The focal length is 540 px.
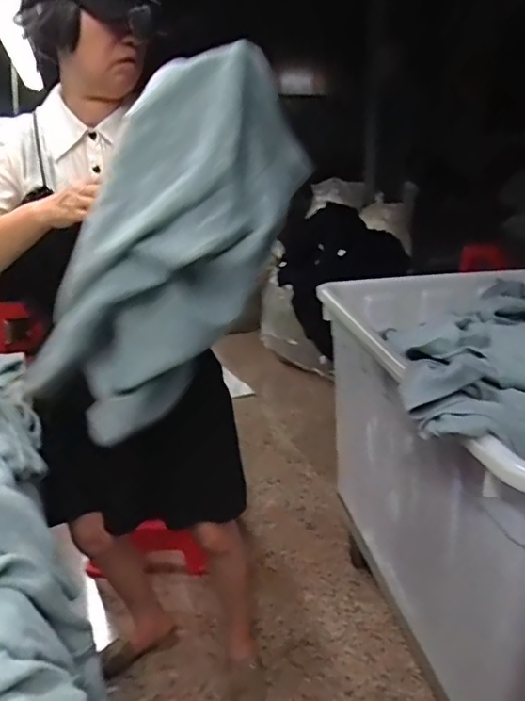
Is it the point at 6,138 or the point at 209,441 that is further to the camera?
the point at 209,441

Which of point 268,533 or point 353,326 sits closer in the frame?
point 353,326

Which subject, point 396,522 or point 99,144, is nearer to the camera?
point 99,144

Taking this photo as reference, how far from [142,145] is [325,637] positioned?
131.1cm

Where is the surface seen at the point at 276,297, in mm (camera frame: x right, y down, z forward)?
(71, -276, 2807)

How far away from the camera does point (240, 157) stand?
63.7 centimetres

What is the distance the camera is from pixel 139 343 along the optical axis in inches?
28.73

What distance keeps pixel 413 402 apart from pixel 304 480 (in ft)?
4.279

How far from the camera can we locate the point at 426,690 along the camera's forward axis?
1.264 m

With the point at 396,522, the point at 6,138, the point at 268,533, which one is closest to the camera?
the point at 6,138

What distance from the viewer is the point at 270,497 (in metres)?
1.963

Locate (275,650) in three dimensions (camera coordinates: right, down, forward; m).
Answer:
(0.032, 0.762, 1.373)

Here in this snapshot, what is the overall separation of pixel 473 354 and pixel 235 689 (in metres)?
0.952

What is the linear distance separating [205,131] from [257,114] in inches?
2.81

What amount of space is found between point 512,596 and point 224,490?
55.0 centimetres

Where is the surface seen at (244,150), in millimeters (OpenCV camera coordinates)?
(-22, -236, 637)

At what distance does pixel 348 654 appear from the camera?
137.0 cm

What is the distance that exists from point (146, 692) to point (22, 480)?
763 millimetres

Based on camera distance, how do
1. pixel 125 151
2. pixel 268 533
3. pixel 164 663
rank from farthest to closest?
pixel 268 533
pixel 164 663
pixel 125 151

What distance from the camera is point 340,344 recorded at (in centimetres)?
136.7

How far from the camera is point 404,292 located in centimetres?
145.3

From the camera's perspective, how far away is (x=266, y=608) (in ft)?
4.805

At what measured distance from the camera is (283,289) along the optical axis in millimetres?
2707
